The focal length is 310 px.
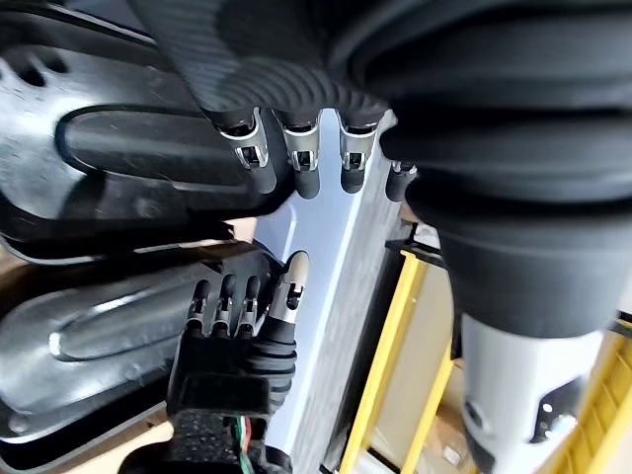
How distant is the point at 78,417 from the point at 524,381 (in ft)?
1.006

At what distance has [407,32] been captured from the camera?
4.7cm

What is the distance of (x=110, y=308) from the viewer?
0.232 m

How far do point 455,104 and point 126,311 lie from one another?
267mm

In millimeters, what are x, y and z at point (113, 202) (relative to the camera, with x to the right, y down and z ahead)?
(-163, -40, 241)

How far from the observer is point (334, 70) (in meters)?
0.063

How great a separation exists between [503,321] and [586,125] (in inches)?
1.43

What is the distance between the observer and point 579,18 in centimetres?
3.5

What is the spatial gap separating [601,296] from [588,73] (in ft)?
0.117

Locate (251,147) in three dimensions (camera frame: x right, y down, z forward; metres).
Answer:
(-0.031, -0.047, 0.135)

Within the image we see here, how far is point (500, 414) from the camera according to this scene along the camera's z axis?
2.73 inches

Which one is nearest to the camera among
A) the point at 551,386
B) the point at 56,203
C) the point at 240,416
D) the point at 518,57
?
the point at 518,57

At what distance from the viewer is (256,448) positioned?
19.0 centimetres

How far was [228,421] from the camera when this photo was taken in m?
0.174

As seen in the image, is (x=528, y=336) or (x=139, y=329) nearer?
(x=528, y=336)

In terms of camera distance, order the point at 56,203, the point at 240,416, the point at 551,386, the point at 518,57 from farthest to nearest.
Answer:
1. the point at 56,203
2. the point at 240,416
3. the point at 551,386
4. the point at 518,57

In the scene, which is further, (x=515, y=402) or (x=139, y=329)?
(x=139, y=329)

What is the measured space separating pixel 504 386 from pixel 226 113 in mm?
106

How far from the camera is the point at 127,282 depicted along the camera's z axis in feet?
0.770

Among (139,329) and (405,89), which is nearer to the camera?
(405,89)

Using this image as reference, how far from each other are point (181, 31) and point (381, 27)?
43mm

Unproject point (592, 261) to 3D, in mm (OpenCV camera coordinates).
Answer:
(42, 1, 48)

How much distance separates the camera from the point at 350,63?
2.29 inches
